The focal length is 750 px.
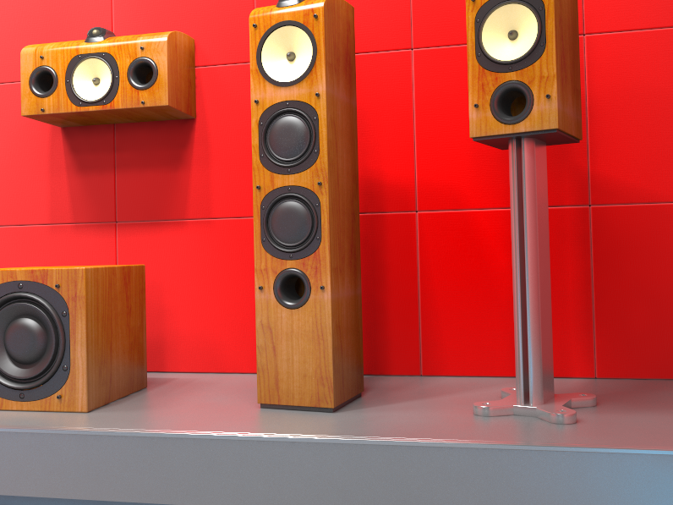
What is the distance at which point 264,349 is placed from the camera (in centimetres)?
186

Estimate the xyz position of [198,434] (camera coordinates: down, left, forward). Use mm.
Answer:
(388, 295, 1598)

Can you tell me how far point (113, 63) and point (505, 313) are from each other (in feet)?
4.58

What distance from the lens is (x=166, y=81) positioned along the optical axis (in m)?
2.20

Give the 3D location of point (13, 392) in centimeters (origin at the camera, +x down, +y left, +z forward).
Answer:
(36, 82, 187)

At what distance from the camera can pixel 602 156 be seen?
220 centimetres

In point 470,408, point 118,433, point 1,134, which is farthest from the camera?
point 1,134

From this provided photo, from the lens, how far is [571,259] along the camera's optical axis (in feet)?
7.28

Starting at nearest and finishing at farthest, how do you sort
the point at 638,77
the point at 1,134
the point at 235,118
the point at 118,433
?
1. the point at 118,433
2. the point at 638,77
3. the point at 235,118
4. the point at 1,134

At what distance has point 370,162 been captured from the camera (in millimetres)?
2325

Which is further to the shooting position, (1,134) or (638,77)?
(1,134)

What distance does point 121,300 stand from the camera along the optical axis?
2.03 m

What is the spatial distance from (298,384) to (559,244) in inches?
35.9

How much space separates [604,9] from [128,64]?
4.63 feet

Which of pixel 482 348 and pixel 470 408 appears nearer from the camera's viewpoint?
pixel 470 408

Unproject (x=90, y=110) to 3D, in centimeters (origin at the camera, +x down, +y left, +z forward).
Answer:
(-43, 75, 225)

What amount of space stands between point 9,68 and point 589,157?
1942 millimetres

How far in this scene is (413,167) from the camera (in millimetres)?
2301

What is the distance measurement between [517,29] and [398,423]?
36.8 inches

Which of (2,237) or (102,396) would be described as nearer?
(102,396)

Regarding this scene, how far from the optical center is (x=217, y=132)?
242 cm

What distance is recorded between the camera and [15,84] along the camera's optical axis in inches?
100

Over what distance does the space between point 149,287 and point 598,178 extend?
1440 millimetres
